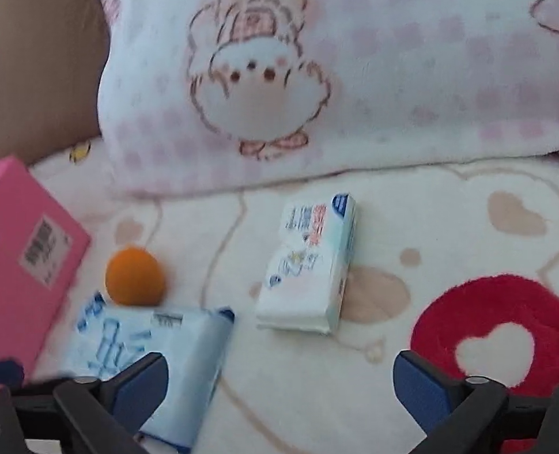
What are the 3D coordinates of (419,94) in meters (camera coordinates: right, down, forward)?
(0.085, -0.082, 0.245)

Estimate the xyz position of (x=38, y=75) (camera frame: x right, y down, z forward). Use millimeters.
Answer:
(-280, -183, 424)

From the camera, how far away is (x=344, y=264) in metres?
0.23

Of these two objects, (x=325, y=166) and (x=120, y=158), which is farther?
(x=120, y=158)

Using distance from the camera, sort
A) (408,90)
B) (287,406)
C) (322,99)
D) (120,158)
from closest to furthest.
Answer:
(287,406) → (408,90) → (322,99) → (120,158)

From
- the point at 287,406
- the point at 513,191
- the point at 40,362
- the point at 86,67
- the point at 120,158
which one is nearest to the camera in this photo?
the point at 287,406

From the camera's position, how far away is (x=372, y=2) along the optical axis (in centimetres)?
23.6

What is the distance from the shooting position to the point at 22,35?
0.39 meters

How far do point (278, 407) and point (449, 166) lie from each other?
0.573ft

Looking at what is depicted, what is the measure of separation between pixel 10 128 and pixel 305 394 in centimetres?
52.1

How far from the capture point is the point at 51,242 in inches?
12.83

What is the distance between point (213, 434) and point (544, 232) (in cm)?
20.6

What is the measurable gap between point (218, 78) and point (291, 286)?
15.7 centimetres

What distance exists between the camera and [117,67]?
334mm

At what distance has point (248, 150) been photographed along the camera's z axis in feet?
1.01

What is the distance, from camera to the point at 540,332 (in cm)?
16.7

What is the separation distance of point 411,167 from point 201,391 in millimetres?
186

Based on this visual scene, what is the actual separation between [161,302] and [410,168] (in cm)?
18.7

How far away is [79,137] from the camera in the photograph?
493 millimetres

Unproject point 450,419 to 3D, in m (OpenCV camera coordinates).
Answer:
(0.033, 0.037, 0.073)

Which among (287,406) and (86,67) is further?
(86,67)

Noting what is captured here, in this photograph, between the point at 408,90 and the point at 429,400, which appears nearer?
the point at 429,400

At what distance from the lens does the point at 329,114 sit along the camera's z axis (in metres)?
0.27
